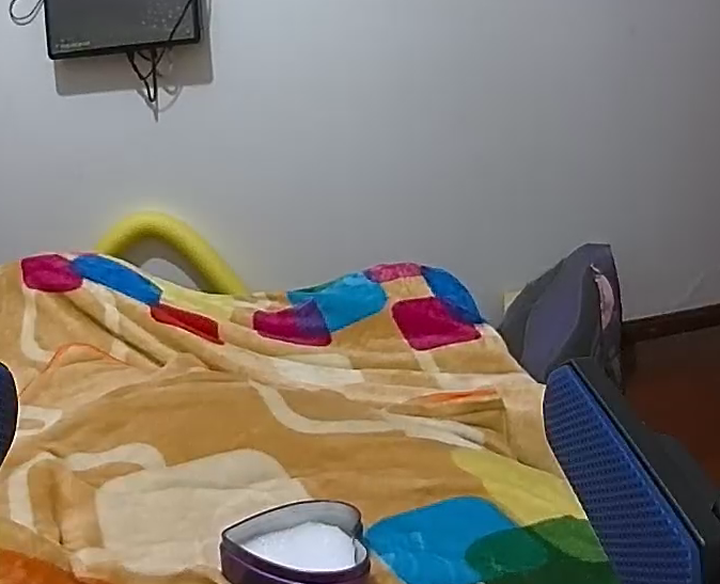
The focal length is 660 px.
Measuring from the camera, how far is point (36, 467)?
0.517m

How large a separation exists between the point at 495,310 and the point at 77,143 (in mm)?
1216

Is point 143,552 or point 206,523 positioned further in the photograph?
point 206,523

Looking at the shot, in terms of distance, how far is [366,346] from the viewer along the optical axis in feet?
3.102

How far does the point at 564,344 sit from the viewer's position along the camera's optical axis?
1.544 m

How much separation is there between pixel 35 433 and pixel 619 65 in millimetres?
1654

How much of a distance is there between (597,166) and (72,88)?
1425mm

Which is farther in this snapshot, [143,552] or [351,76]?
[351,76]

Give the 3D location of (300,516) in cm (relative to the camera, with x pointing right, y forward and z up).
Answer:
(-3.9, 46.5, -16.6)

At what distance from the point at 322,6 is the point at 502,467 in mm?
1294

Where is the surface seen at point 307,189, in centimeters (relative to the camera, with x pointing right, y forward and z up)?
(-13.4, 166.3, 26.0)

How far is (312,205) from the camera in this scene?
5.510ft

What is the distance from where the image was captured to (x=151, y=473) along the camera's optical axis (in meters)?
0.537

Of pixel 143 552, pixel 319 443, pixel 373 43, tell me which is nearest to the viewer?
pixel 143 552

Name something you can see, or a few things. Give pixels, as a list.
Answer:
- heart-shaped purple tin [295, 553]

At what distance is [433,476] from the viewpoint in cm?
53.6

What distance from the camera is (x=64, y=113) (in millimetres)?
1521

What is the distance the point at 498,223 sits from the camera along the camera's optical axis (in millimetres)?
1756
